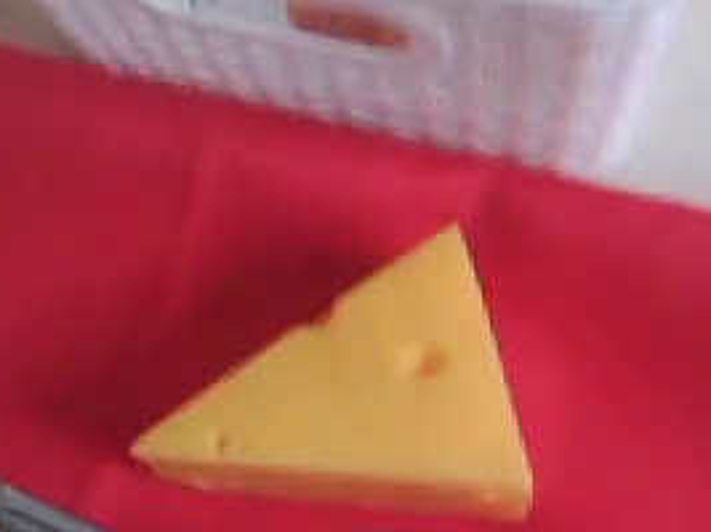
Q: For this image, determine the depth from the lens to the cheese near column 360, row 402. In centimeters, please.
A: 22.8
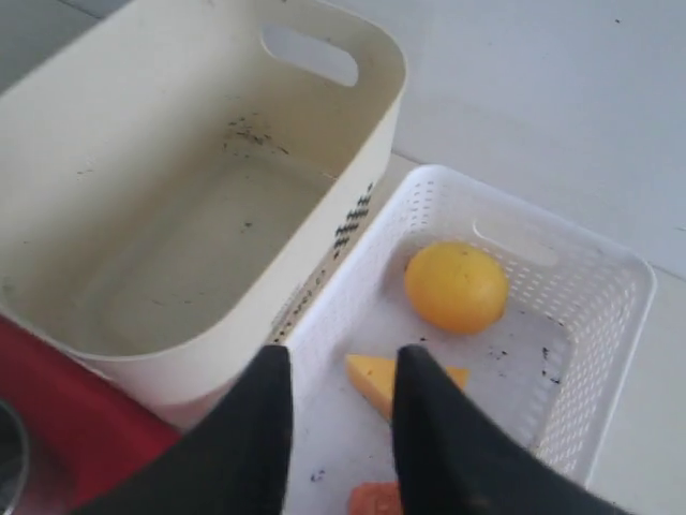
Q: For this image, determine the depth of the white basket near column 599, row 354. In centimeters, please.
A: 29.2
